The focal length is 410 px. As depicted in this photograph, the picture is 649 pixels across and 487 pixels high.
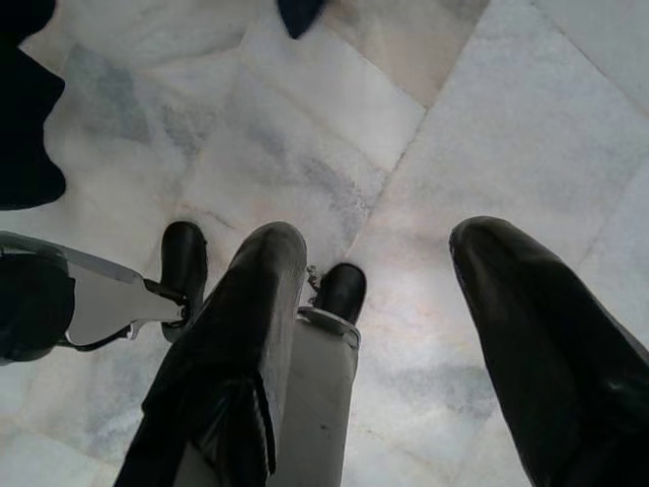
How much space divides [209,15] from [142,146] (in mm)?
223

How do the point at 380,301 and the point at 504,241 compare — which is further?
the point at 380,301

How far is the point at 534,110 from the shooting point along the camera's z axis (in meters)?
0.606

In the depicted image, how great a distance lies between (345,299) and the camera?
59.8 cm

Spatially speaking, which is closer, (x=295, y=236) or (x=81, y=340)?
(x=295, y=236)

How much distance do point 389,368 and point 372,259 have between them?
177 mm

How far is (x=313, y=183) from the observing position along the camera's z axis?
2.057ft

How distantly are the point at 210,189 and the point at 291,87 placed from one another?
0.200 m

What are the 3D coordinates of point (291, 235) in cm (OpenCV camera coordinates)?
(-0.8, -0.1, 9.3)

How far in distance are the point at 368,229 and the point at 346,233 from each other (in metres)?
0.035

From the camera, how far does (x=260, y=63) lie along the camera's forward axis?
612mm

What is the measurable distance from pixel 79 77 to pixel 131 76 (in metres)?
0.083

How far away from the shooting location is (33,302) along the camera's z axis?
301 mm

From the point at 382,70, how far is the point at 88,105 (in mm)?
459

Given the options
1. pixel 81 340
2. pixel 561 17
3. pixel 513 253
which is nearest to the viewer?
pixel 513 253

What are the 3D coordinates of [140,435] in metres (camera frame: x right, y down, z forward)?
(-0.026, 0.027, 0.056)

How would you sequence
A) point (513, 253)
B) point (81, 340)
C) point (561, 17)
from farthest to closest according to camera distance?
point (561, 17) → point (81, 340) → point (513, 253)

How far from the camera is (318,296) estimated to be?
0.620 metres

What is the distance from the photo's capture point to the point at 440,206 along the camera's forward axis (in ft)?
2.041

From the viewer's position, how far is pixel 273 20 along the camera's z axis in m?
0.606

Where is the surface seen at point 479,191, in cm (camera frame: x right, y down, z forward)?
(23.6, -7.5, 61.8)

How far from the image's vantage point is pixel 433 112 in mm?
612
